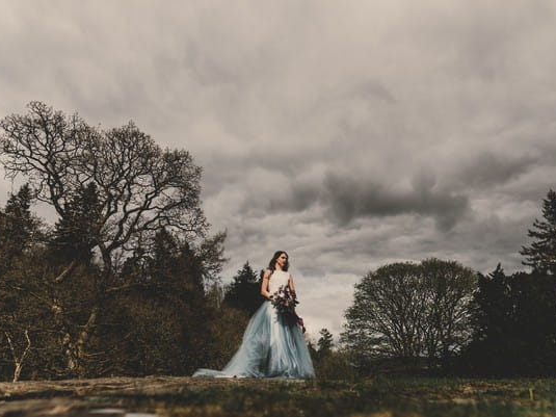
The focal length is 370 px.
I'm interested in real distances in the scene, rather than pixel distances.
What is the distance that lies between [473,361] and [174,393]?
17.0 m

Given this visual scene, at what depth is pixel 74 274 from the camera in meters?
22.6

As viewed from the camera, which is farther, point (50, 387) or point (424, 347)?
point (424, 347)

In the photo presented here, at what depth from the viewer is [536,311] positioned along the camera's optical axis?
15.5 metres

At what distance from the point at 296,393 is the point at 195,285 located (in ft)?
75.9

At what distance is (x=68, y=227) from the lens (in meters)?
19.0

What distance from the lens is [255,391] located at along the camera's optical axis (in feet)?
16.2

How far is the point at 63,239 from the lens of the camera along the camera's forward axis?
20910 mm

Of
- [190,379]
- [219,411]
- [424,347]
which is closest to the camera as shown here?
[219,411]

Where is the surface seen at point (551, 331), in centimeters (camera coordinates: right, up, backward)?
(1140, -512, -1515)

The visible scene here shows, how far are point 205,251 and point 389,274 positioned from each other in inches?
890

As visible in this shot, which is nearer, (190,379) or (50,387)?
(50,387)

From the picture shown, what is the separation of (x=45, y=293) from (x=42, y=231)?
3417 mm

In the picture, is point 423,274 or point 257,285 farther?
point 257,285

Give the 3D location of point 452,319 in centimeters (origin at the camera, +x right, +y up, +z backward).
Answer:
(1731, -1104, -3617)

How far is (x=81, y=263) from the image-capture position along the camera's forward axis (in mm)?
22847

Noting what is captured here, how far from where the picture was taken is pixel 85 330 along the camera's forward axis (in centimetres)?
1723

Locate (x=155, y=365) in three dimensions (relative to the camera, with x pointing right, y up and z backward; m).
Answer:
(-7.06, -9.05, -21.30)

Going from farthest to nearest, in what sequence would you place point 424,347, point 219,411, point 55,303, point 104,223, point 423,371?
point 424,347 > point 423,371 > point 104,223 > point 55,303 > point 219,411

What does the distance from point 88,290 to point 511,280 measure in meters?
20.8

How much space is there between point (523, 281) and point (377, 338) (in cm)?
2338

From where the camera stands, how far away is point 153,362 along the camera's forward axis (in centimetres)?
2040

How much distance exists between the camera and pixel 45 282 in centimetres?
1643
